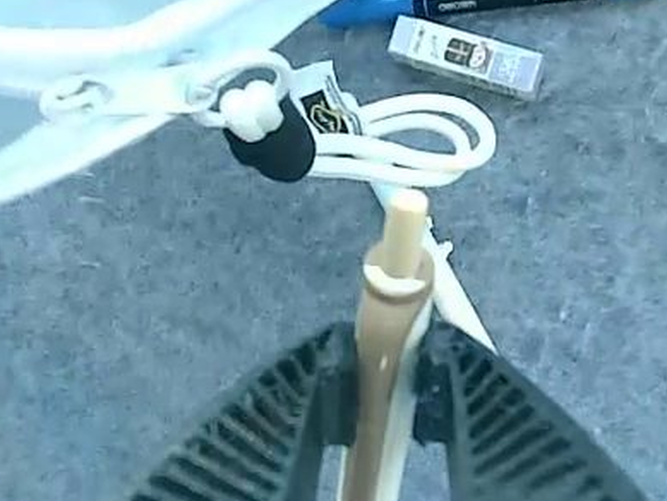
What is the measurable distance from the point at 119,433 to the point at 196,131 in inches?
5.35

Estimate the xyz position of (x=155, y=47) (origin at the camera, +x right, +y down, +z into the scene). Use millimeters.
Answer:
(-37, -42, 165)

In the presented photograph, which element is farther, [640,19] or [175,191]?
[175,191]

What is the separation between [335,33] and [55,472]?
22.9 centimetres

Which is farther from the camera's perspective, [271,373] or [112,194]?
[112,194]

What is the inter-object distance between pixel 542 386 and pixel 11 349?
24.3 centimetres

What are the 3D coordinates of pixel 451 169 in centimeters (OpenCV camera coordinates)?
(3.8, -2.7, 24.9)

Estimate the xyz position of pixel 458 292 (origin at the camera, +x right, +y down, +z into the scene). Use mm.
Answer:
(49, 17, 304)

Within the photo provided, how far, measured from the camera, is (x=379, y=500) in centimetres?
13.5

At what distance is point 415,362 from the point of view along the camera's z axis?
125mm

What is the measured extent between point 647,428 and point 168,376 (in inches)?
7.88

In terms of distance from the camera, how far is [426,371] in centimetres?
12.0

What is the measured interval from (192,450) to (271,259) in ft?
0.785

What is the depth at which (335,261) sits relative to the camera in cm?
32.8

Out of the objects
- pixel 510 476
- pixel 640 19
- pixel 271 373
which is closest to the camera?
pixel 510 476

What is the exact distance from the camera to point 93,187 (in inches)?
14.62

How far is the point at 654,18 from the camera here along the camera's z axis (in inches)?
11.15

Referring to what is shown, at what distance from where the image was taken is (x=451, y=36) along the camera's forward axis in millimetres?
298

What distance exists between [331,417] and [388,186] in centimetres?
19.7

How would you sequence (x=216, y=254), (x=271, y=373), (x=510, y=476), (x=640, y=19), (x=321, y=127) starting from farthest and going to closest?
(x=216, y=254) → (x=640, y=19) → (x=321, y=127) → (x=271, y=373) → (x=510, y=476)

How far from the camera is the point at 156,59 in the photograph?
16.6cm

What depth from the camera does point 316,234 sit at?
331 mm

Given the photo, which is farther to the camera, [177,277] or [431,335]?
[177,277]
